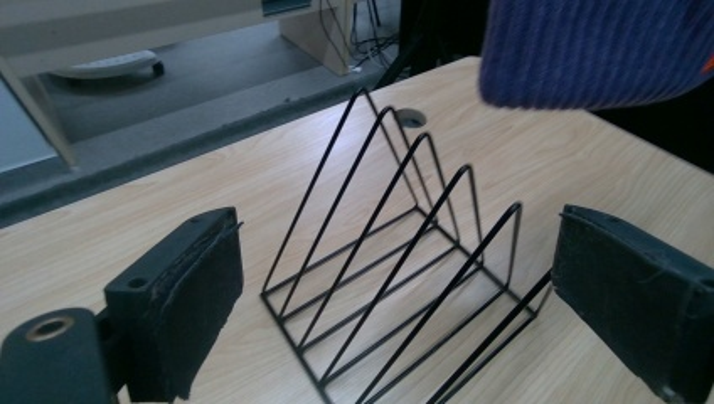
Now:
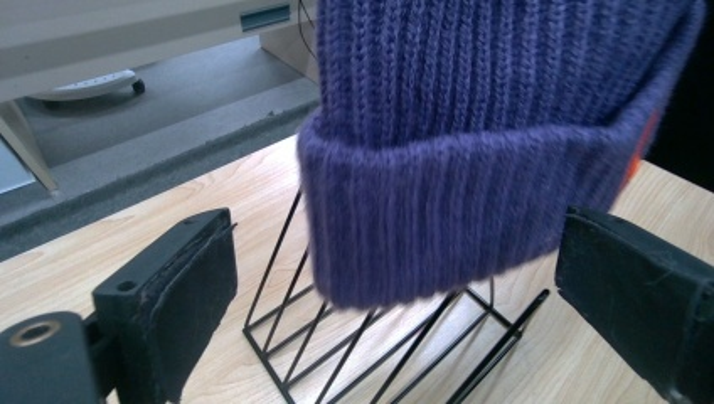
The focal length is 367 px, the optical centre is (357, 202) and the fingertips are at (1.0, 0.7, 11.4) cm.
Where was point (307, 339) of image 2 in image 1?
[322, 307]
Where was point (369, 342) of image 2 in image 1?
[383, 313]
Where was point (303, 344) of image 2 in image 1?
[319, 311]
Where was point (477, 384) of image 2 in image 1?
[491, 358]
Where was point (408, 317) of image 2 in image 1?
[422, 292]
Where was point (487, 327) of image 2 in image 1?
[502, 305]
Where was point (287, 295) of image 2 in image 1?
[304, 264]
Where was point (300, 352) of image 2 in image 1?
[315, 319]
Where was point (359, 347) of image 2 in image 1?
[372, 318]
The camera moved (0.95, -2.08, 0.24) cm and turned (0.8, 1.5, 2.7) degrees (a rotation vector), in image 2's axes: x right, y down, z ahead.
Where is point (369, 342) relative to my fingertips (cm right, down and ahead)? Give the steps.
Match in image 1: (383, 313)
Lens distortion: small
Corrected for the turn = (383, 313) rotated by (-0.8, -1.5, -2.7) degrees = (379, 317)
Shift in y = 317 - 342 = -25 px
Pixels from centre = 317 - 202 = 115 px
Depth = (focal length × move down - pixels from centre × move ahead) / shift = (367 × (-2.08) - 115 × 0.24) / (-25) = (-763.36 - 27.6) / (-25) = -790.96 / (-25) = 31.6 cm
Right of the camera = (x - centre x) × depth / focal length = (369 - 357) × 31.6 / 367 = 1.0 cm
Down from the camera = (y - centre y) × depth / focal length = (342 - 202) × 31.6 / 367 = 12.1 cm
From the fingertips = (right, down, depth) - fingertips = (1.0, 12.1, 31.6) - (1.0, 0.7, 11.4) = (0.0, 11.4, 20.2) cm
Between the fingers? no
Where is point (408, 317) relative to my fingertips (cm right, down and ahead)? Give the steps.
Match in image 1: (422, 292)
Lens distortion: small
Corrected for the turn = (422, 292) rotated by (-0.8, -1.5, -2.7) degrees = (417, 294)
Shift in y = 294 - 317 = -23 px
Pixels from centre = 294 - 202 = 92 px
Depth = (focal length × move down - pixels from centre × move ahead) / shift = (367 × (-2.08) - 92 × 0.24) / (-23) = (-763.36 - 22.08) / (-23) = -785.44 / (-23) = 34.1 cm
Right of the camera = (x - centre x) × depth / focal length = (408 - 357) × 34.1 / 367 = 4.7 cm
Down from the camera = (y - centre y) × depth / focal length = (317 - 202) × 34.1 / 367 = 10.7 cm
From the fingertips = (right, down, depth) - fingertips = (4.7, 10.7, 34.1) - (1.0, 0.7, 11.4) = (3.7, 10.0, 22.7) cm
Between the fingers? no
